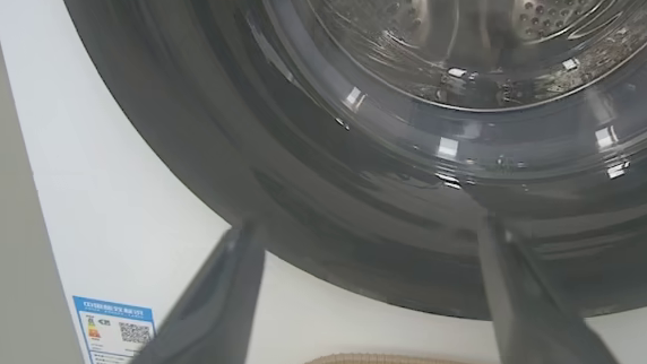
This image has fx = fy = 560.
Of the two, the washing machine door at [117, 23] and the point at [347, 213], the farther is the point at [347, 213].
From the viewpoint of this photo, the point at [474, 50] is 34.0 centimetres away.
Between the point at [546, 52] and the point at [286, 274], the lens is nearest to the point at [546, 52].
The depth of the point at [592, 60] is 32.6 centimetres.
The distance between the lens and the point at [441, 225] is 35.1 centimetres.
